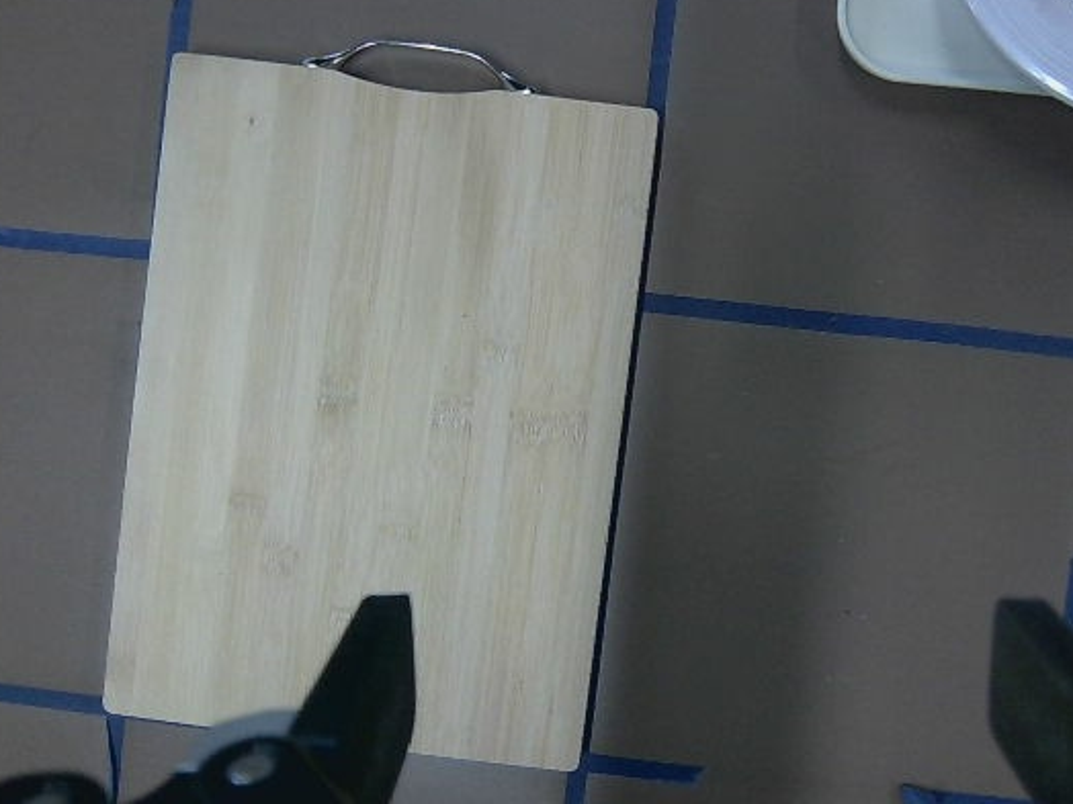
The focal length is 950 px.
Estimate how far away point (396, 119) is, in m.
0.468
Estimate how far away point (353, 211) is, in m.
0.469
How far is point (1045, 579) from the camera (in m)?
0.476
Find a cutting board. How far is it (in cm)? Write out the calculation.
Position in the image: (394, 281)
Edge pixels: (136, 383), (618, 440)
Size in pixels = sqrt((618 - 136)^2 + (440 - 383)^2) = 485 px
Actual size ≈ 24.2 cm
Depth = focal length * actual size / size in pixels = 950 * 24.2 / 485 = 47.4 cm
